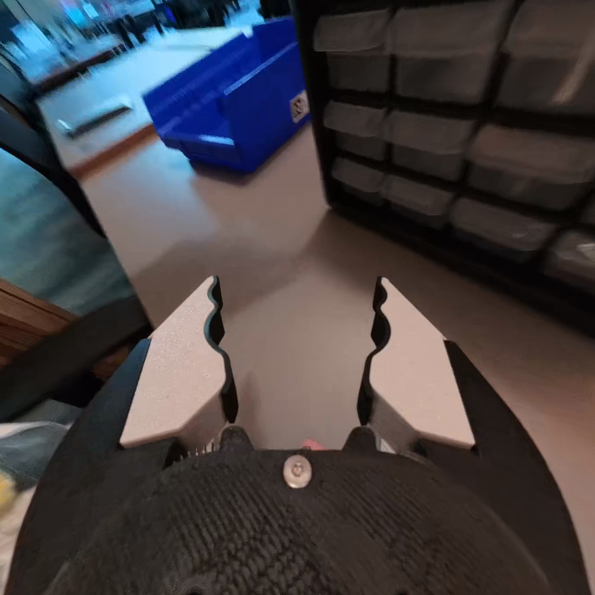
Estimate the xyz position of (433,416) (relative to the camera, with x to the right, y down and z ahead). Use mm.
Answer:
(35, 30, 64)

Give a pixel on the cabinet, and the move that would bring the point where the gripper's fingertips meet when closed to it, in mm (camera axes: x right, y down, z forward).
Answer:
[322, 154], offset (23, -121, 84)

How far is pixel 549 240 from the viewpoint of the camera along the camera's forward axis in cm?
14.8

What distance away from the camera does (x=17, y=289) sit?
66.2 cm

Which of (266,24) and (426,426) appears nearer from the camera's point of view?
(426,426)

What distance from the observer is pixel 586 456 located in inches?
5.20

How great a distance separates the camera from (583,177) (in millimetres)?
115

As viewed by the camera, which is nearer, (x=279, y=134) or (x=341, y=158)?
(x=341, y=158)

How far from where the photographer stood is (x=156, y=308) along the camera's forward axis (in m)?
0.28

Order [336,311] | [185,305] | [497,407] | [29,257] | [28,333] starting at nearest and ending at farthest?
1. [497,407]
2. [185,305]
3. [336,311]
4. [28,333]
5. [29,257]

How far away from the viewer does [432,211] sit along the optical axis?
0.19 m

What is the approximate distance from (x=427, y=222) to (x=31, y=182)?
4.45 metres

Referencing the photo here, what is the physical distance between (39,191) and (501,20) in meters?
4.06

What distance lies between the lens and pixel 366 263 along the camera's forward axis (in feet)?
0.78

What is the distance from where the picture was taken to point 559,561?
0.04 m

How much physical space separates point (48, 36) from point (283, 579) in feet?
21.38

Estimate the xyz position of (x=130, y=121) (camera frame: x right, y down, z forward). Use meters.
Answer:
(-0.418, -0.441, 0.623)

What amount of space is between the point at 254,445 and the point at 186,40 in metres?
1.58
